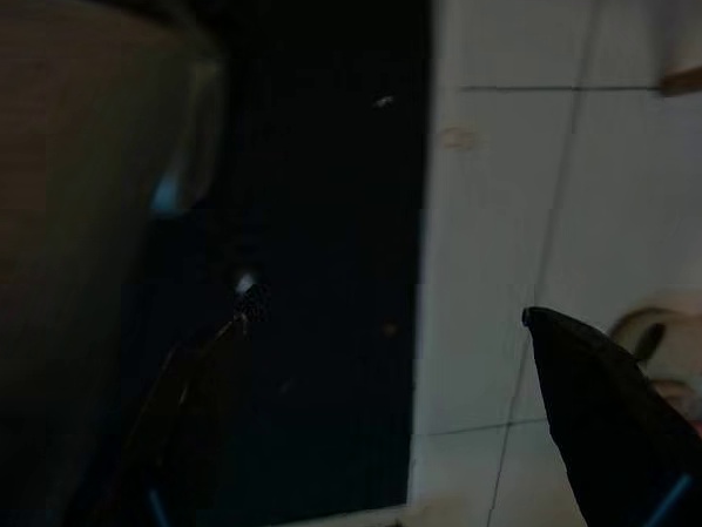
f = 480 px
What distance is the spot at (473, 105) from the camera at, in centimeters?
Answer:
56.6
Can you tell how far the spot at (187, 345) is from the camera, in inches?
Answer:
3.5
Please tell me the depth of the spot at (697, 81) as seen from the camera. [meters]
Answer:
0.555
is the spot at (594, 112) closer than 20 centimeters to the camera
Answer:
No
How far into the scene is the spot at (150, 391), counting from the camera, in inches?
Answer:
3.0
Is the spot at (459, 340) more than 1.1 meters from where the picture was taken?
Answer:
No
